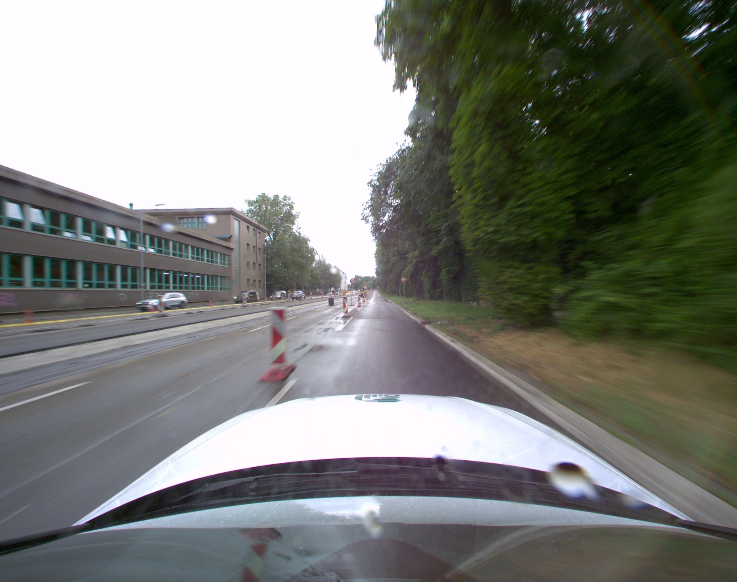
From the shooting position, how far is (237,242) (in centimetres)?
5285

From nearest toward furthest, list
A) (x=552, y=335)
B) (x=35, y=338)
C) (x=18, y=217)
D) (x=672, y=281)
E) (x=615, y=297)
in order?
(x=615, y=297), (x=672, y=281), (x=552, y=335), (x=35, y=338), (x=18, y=217)

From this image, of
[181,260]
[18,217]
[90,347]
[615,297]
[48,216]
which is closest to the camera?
[615,297]

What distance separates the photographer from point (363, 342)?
8137 millimetres

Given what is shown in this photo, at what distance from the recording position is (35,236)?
21.4 metres

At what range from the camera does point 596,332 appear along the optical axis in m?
5.40

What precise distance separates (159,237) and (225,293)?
15986mm

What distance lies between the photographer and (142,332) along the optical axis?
10.2 meters

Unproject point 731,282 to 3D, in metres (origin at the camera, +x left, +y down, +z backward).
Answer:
(-4.34, -0.08, -3.34)

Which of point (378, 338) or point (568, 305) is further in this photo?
point (378, 338)

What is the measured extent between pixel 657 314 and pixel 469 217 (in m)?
4.80

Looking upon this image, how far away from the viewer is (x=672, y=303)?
4.47m

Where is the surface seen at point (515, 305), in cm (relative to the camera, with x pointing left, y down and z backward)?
(-364, 40, -709)

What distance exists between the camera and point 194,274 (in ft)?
132

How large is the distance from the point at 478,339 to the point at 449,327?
7.42 ft

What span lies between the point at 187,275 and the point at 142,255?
8.03 metres

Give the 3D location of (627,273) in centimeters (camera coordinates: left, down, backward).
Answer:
(-476, -30, -517)

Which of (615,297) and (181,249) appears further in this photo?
(181,249)

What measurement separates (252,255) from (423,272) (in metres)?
41.6

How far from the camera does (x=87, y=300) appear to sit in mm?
25090

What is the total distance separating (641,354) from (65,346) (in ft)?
43.2

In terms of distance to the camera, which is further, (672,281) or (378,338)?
(378,338)

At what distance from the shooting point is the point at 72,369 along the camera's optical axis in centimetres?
530
